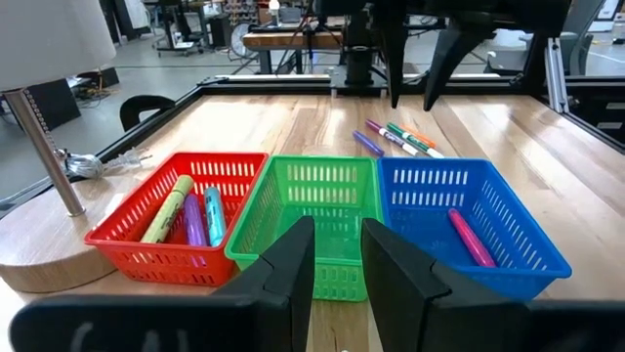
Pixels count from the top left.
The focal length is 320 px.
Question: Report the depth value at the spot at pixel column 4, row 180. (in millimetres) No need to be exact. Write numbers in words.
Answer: One thousand nine hundred twenty-five millimetres

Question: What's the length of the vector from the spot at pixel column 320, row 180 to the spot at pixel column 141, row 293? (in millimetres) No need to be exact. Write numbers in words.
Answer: Two hundred millimetres

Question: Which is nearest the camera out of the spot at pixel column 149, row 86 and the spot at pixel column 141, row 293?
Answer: The spot at pixel column 141, row 293

